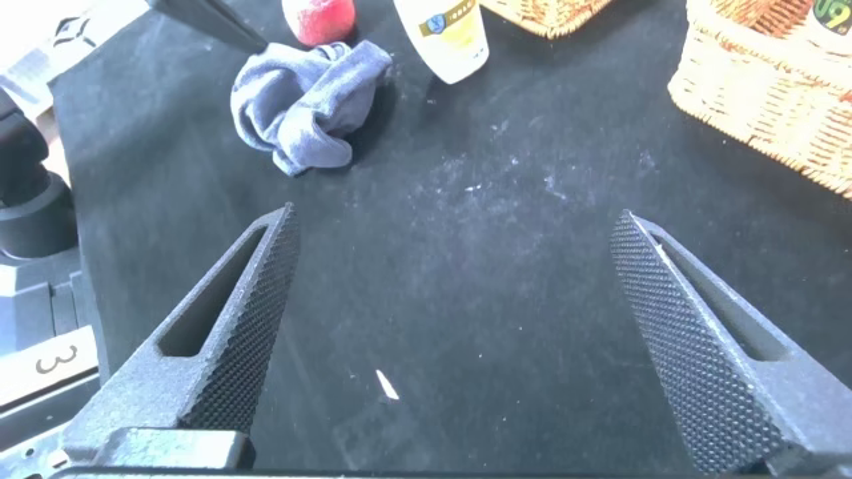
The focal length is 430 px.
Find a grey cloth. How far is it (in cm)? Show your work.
Pixel: (309, 108)
Endpoints: (239, 71), (362, 122)
Size in the image = √((362 − 239)² + (122 − 71)²) = 133 px
True size ≈ 11.0 cm
Depth = focal length × true size ÷ size in the image = 430 × 11.0 ÷ 133 = 35.6 cm
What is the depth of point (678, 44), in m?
0.316
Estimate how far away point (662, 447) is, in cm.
21.2
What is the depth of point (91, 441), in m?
0.068
